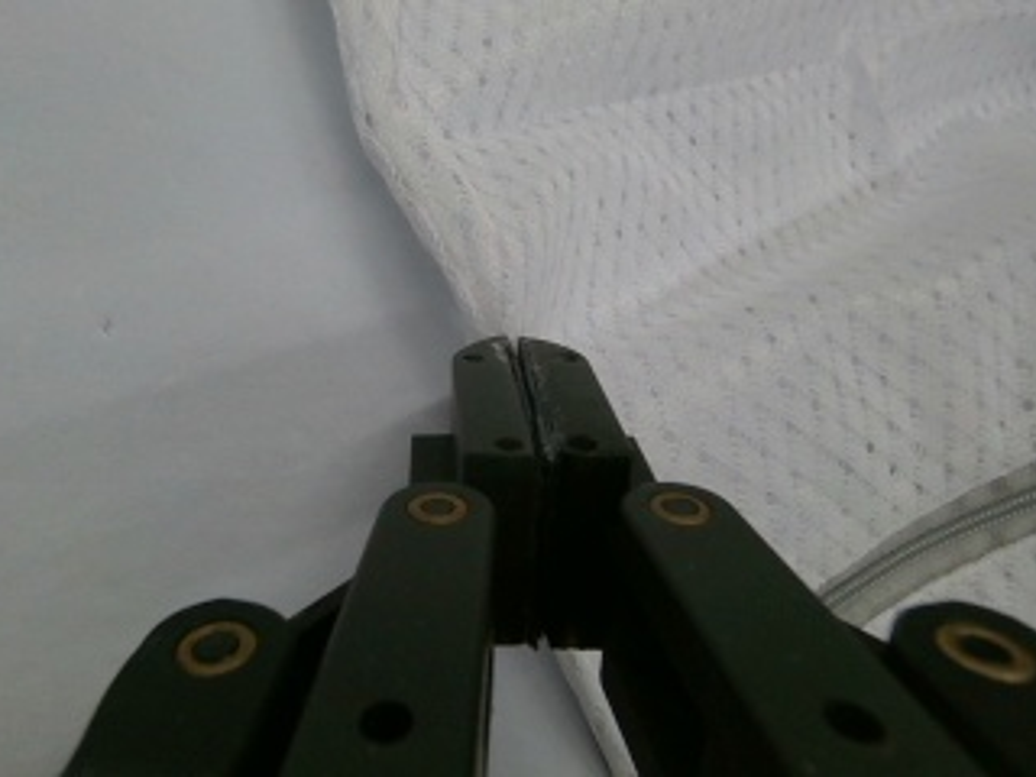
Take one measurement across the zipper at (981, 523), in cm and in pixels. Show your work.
Actual span ≈ 1.4 cm
Opposite edges: (967, 492), (993, 548)
Span in pixels = √((993 - 967)² + (548 - 492)²) = 62 px
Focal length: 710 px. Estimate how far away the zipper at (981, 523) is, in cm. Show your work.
Distance from the camera = focal length × actual span / span in pixels = 710 × 1.4 / 62 = 16.0 cm
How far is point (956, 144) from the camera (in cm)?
20.2
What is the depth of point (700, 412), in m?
0.135
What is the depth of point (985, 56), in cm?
20.8
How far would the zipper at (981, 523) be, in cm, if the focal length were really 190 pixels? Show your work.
Distance from the camera = focal length × actual span / span in pixels = 190 × 1.4 / 62 = 4.3 cm
